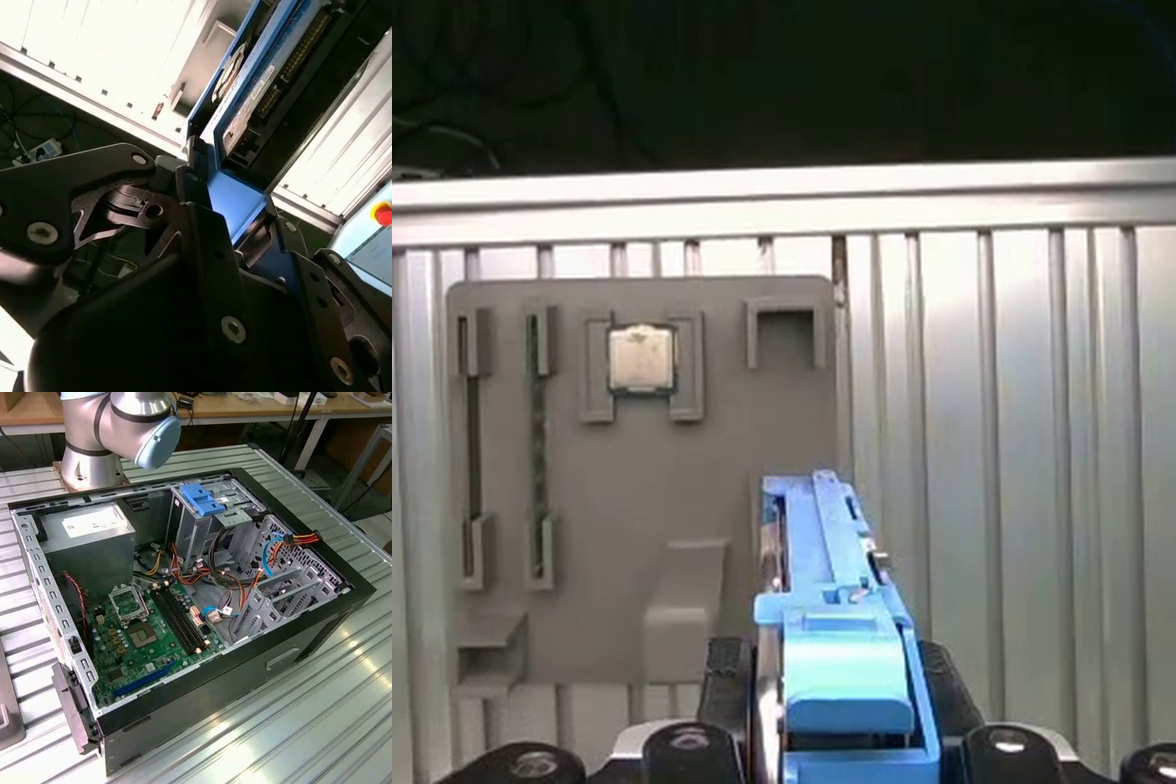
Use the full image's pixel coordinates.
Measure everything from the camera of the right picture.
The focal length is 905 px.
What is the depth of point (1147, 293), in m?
0.497
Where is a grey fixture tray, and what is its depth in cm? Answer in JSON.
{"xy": [643, 498], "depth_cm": 48.4}
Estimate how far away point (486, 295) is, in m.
0.480
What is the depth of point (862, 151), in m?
1.328
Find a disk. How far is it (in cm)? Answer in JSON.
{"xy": [833, 566], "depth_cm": 16.9}
